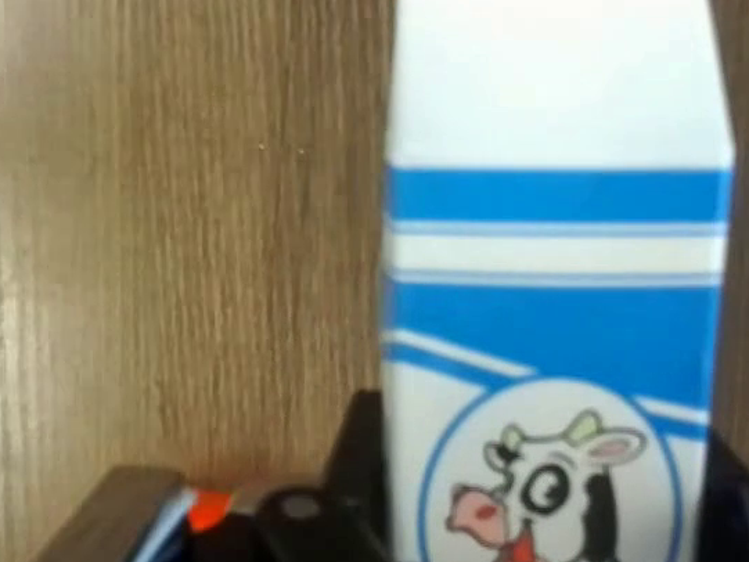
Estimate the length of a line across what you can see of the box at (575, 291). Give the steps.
True span ≈ 4.0 cm
Endpoints: (385, 283), (718, 298)
Span in the image = √((718 - 385)² + (298 - 283)²) = 333 px
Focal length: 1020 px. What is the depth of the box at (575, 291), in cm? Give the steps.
Distance from the camera = focal length · true span / span in the image = 1020 · 4.0 / 333 = 12.3 cm
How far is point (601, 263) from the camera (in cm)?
11.9
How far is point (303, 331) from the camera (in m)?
0.288
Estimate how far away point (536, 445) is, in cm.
12.4
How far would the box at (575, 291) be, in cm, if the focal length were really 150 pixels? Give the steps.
Distance from the camera = focal length · true span / span in the image = 150 · 4.0 / 333 = 1.8 cm
